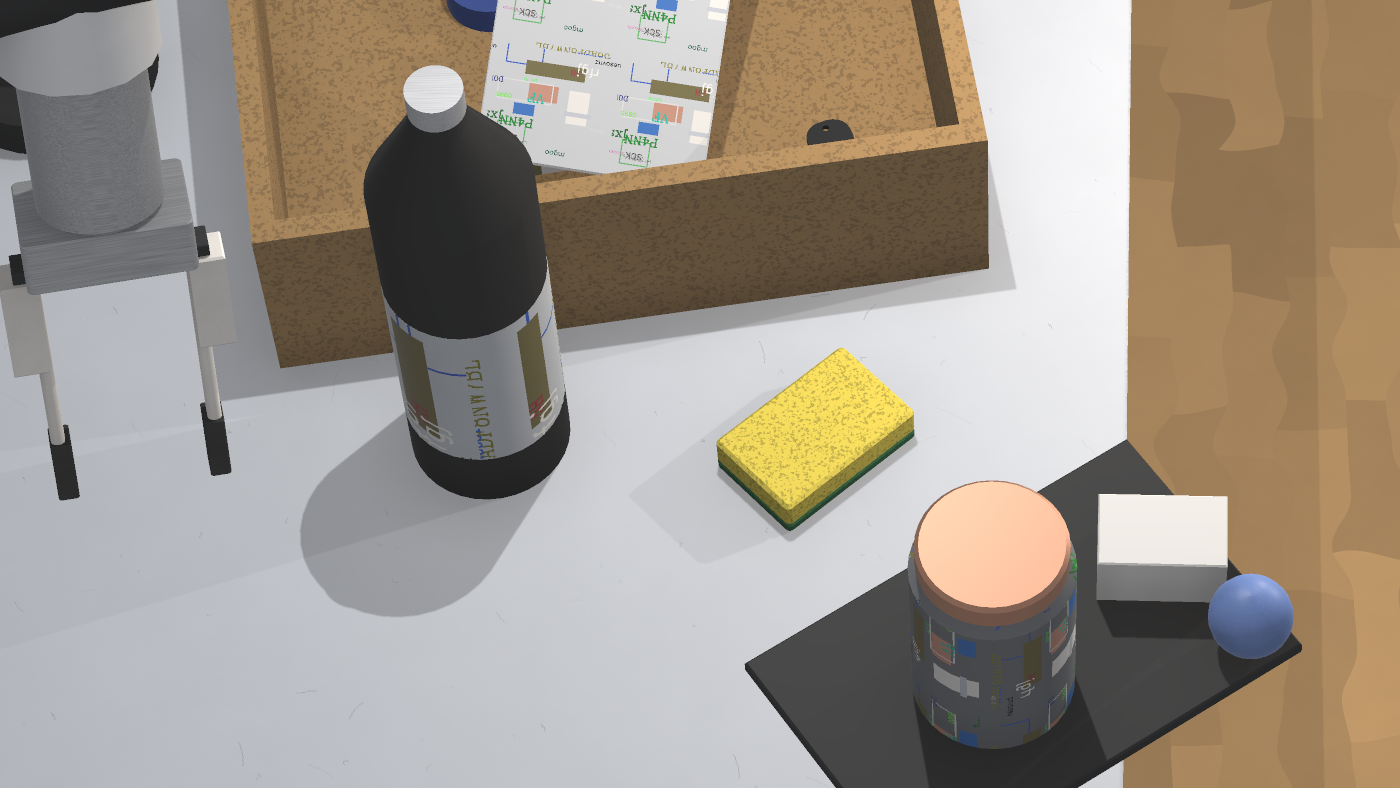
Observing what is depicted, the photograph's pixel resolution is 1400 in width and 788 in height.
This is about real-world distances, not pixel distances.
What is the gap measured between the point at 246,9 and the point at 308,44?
135 mm

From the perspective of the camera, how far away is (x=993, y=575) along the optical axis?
6.938ft

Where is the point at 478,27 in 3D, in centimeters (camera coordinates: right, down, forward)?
(-12.9, -21.4, 276.5)

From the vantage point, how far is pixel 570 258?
8.521 ft

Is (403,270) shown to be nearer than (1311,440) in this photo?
Yes

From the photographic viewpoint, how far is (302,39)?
2.772 m

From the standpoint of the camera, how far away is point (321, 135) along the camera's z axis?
273.2cm

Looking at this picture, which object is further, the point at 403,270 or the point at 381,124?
the point at 381,124

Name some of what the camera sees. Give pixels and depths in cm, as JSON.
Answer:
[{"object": "jar", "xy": [992, 614], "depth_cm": 210.7}, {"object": "sponge", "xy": [815, 438], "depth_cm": 257.2}]

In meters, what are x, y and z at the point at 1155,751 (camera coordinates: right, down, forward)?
(0.326, 0.256, 3.396)

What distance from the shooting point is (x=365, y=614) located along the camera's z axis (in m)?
2.555

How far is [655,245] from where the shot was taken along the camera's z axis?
2598 millimetres

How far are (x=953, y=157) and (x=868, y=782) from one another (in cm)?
48.1

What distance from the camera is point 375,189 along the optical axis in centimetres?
240.8

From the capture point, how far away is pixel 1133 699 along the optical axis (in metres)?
2.219

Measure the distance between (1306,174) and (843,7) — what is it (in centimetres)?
98.7

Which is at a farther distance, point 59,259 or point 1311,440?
point 1311,440

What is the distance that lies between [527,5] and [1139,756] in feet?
3.234
